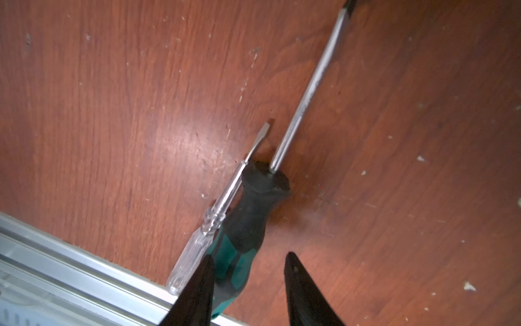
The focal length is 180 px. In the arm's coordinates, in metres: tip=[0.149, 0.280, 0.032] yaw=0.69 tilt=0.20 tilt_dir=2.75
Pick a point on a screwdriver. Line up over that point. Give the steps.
Screwdriver: at (234, 248)
Where the gripper would land: (255, 261)
Error right in the picture ~ -0.011 m
Error up in the picture ~ 0.008 m
Picture right, in the arm's axes = (cos(yaw), sin(yaw)) = (cos(0.69), sin(0.69)) = (0.771, 0.637)
Picture up, in the arm's axes = (-sin(yaw), cos(yaw)) = (-0.637, 0.771)
Move = error right * picture right + error up * picture up = -0.011 * (0.771, 0.637) + 0.008 * (-0.637, 0.771) = (-0.014, -0.001) m
Goal = tip + move = (0.149, 0.280) + (-0.014, -0.001) = (0.135, 0.279) m
Distance to move = sqrt((-0.014)**2 + (-0.001)**2) = 0.014 m
Lined up to begin with (within 0.02 m)? 0.014 < 0.02, so yes
